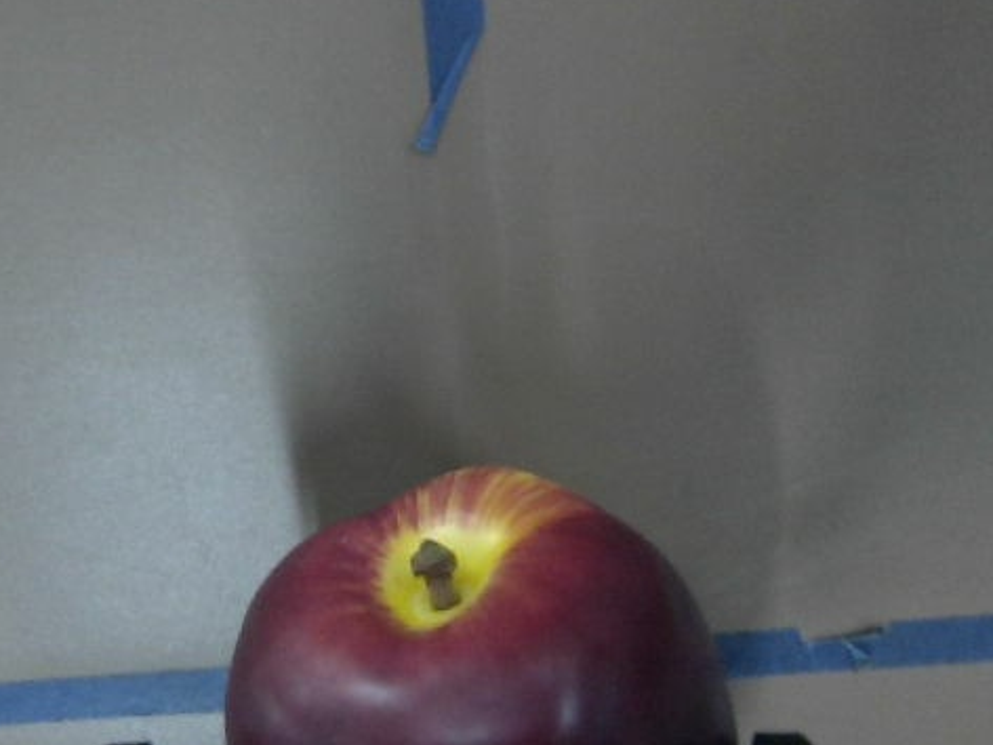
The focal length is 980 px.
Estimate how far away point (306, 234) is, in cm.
17.0
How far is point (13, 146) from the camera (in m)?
0.17
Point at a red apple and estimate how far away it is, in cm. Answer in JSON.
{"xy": [480, 722], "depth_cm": 12.1}
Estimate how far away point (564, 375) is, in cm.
17.3
